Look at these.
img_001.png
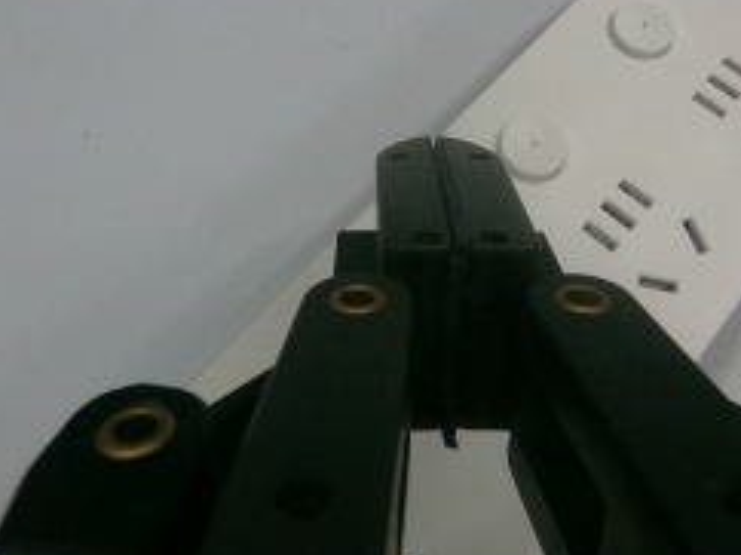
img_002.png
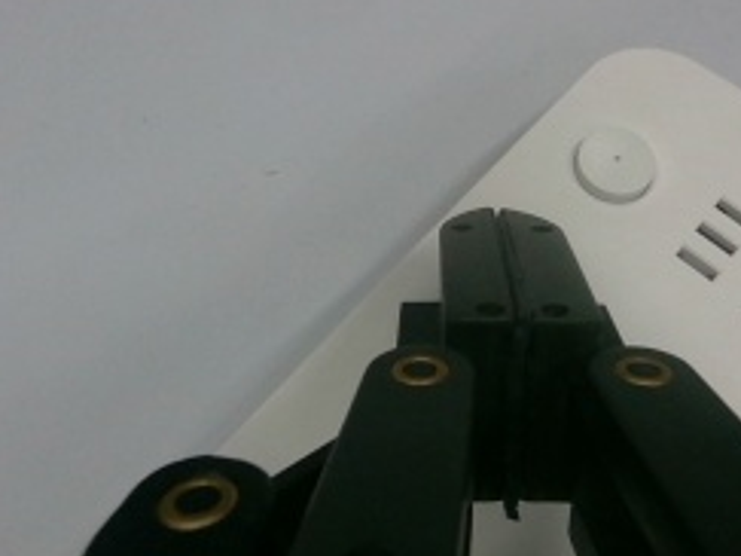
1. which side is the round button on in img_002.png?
Right
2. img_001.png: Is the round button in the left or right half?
Right
